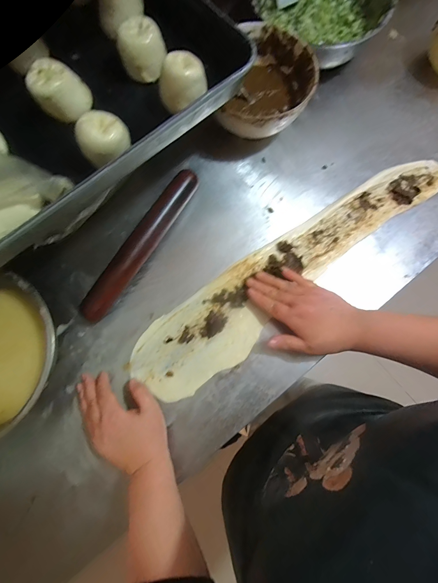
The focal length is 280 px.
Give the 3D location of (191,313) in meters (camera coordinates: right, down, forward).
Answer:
(-0.042, 0.033, 0.432)

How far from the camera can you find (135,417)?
0.353 metres

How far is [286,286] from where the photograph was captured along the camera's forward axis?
0.401 m

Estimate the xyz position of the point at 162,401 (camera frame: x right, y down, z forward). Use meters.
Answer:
(-0.080, 0.155, 0.400)

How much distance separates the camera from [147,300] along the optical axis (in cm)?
44.1

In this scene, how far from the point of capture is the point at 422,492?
0.175 m

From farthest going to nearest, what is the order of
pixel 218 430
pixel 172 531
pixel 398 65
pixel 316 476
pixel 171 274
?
1. pixel 398 65
2. pixel 171 274
3. pixel 218 430
4. pixel 172 531
5. pixel 316 476

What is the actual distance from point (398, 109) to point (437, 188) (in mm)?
166

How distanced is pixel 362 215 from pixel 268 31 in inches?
12.86

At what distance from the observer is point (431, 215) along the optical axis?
466 millimetres

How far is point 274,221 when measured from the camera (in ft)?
1.527

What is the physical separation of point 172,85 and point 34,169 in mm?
193

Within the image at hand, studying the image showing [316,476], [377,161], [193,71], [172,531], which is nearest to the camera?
[316,476]

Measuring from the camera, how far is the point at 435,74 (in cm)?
53.8

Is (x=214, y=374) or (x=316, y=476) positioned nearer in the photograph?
(x=316, y=476)

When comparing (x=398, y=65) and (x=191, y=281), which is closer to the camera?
(x=191, y=281)

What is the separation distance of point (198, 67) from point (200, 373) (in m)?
0.398

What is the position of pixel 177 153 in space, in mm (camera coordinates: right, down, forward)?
(-72, -237, 489)

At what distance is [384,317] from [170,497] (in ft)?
1.099

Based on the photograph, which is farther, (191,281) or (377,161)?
(377,161)

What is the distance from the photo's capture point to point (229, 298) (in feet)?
1.426

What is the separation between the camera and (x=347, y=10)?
1.748ft

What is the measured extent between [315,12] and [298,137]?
221mm
